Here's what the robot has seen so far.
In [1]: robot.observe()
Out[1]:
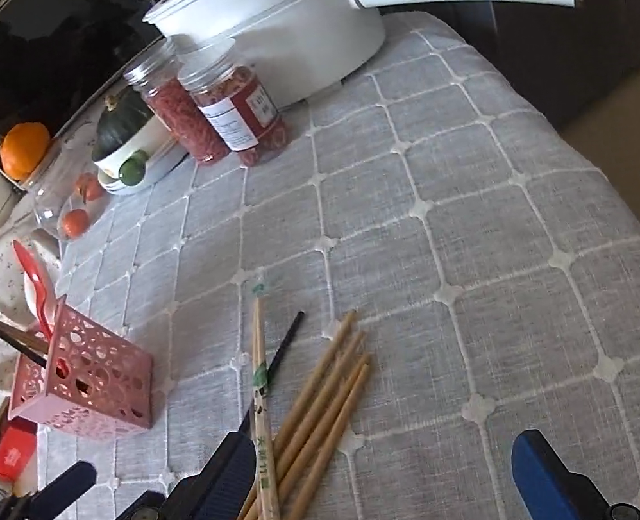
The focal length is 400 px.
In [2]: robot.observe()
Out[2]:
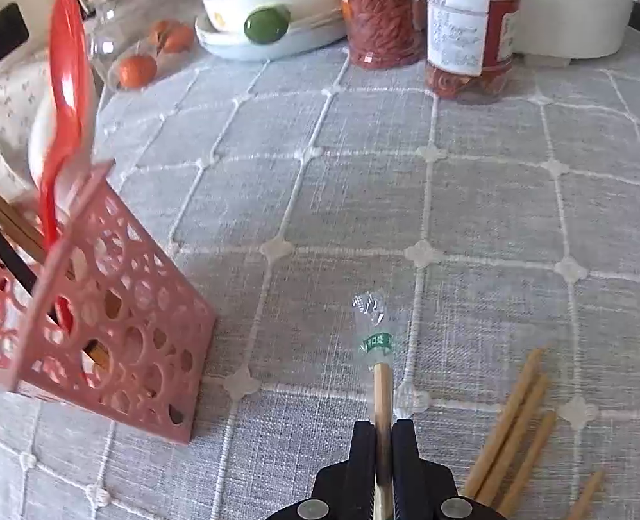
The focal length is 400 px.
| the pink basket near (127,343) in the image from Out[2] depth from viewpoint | 12.5 centimetres |
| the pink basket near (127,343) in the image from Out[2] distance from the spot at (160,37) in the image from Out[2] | 39.5 centimetres |
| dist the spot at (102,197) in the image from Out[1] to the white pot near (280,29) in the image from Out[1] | 36.9 centimetres |
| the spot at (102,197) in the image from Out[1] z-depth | 52.7 centimetres |
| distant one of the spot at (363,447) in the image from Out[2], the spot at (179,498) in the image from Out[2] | the spot at (179,498) in the image from Out[2] |
